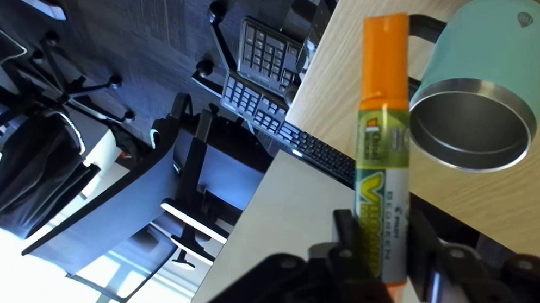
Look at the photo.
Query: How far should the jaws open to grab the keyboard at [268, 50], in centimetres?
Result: Somewhere near 11.2 cm.
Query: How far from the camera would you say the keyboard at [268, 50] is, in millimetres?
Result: Close to 693 mm.
